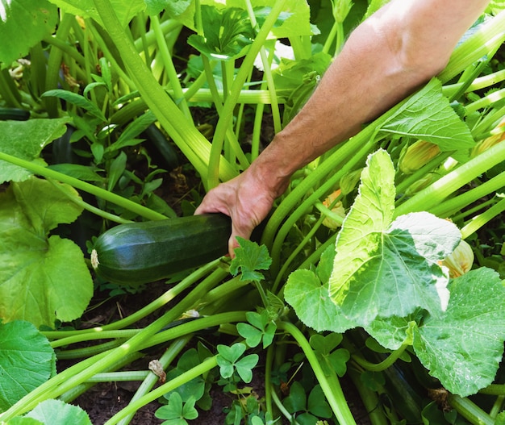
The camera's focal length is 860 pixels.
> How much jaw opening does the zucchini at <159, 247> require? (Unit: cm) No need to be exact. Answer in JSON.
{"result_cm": 9}
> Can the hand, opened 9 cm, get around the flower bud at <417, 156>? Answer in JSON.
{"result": true}
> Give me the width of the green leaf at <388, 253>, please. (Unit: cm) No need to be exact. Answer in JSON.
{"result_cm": 21}
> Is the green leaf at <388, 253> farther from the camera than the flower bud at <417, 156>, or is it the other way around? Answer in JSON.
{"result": "flower bud"}
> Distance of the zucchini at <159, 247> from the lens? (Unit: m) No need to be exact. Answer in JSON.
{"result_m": 1.36}
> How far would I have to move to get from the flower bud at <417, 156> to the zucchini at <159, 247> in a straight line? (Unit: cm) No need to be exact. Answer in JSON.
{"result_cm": 42}
